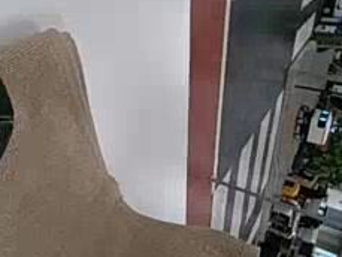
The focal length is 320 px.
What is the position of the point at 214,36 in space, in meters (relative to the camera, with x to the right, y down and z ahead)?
(0.351, -0.770, 2.768)

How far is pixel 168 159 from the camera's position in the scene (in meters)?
0.527

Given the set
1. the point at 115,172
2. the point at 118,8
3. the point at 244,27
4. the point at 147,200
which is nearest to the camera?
the point at 118,8

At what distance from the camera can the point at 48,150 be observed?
0.260 m

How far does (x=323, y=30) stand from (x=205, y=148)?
5.919m

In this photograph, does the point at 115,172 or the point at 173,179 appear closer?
the point at 115,172

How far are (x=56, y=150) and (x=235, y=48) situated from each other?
10.809 feet

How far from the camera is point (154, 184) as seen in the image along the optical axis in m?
0.508

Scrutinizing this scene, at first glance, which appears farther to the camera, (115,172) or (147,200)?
(147,200)

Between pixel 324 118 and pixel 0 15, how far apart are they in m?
8.416

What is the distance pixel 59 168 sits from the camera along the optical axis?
0.905ft

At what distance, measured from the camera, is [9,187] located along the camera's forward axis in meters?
0.236

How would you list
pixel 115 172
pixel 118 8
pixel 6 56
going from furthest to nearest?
pixel 115 172 → pixel 118 8 → pixel 6 56

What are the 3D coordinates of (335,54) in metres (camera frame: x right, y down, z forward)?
(3.913, -1.797, 8.418)

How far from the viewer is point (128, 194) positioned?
1.454 ft

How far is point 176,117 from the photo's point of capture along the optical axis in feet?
1.667

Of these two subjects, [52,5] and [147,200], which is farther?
[147,200]

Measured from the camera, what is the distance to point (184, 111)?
529mm

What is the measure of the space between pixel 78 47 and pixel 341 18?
29.080 feet

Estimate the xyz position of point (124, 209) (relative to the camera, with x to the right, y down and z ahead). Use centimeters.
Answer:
(-5.4, 9.4, 37.4)

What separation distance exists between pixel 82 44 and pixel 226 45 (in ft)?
9.720

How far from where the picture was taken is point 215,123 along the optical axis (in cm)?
342.3

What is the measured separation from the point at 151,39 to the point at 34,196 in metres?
0.221
